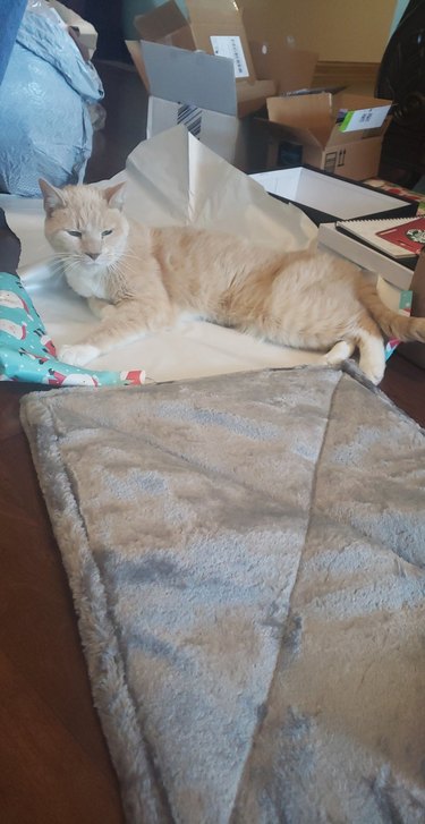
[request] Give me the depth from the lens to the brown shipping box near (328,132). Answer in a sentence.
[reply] The camera is 1.61 m from the brown shipping box near (328,132).
